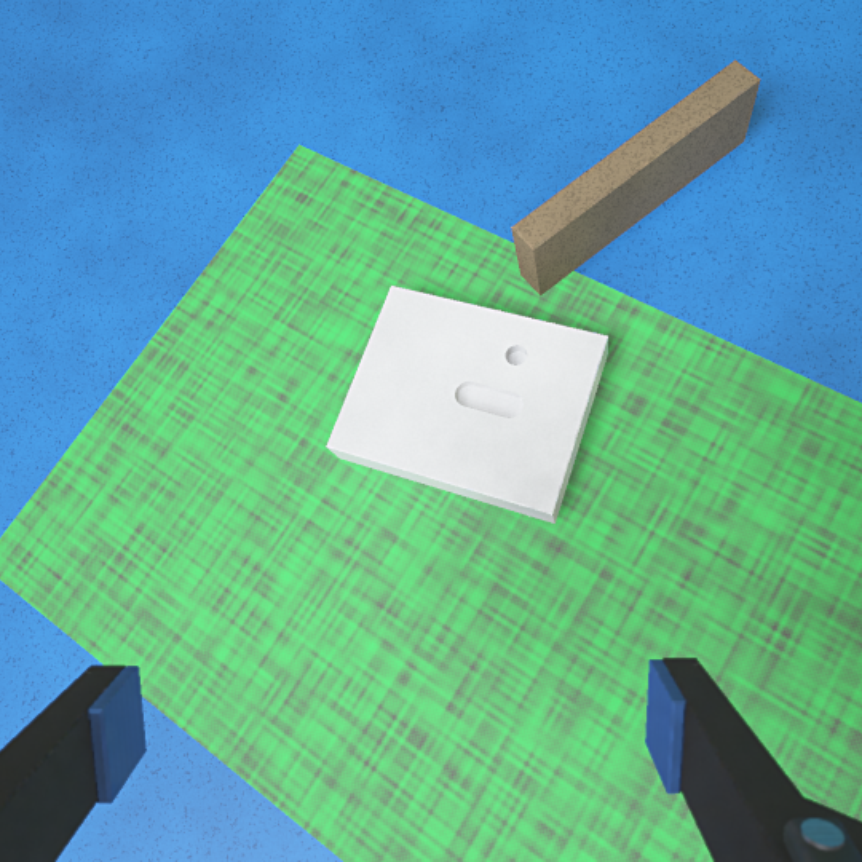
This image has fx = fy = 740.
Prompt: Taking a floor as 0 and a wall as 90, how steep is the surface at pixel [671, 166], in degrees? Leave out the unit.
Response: 90

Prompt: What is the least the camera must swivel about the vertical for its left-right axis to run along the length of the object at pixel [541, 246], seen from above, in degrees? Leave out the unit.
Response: 36

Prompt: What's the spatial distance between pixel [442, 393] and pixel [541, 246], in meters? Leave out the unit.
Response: 0.061

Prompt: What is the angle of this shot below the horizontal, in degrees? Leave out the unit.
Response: 68

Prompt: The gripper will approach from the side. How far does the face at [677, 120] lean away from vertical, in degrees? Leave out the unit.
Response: 90

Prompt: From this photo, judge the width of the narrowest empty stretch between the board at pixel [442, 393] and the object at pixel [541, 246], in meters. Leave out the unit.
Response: 0.016

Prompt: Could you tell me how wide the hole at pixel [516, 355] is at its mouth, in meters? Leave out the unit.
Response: 0.008

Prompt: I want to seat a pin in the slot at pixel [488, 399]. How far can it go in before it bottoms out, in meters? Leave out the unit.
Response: 0.004

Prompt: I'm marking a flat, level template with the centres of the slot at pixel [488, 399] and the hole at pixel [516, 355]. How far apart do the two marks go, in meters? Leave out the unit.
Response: 0.019

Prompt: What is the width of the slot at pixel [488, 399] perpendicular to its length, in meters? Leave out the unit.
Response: 0.010

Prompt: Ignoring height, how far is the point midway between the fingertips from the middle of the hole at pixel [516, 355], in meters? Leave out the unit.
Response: 0.113

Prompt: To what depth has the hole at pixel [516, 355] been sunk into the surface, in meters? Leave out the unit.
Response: 0.005

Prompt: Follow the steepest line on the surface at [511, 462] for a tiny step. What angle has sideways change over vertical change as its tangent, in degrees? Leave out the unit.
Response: 90

